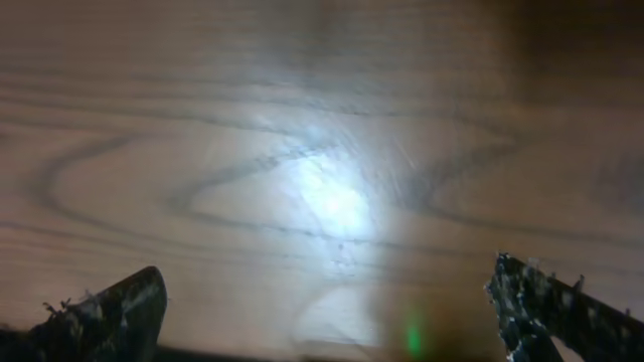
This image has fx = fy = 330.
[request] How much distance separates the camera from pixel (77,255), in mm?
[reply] About 236 mm
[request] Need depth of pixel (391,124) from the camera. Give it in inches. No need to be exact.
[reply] About 6 in
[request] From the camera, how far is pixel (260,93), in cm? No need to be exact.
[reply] About 15 cm
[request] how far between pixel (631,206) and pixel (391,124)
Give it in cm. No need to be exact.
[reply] About 12 cm
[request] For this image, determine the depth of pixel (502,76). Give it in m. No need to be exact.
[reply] About 0.13 m
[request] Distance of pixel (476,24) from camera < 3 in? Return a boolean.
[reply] False
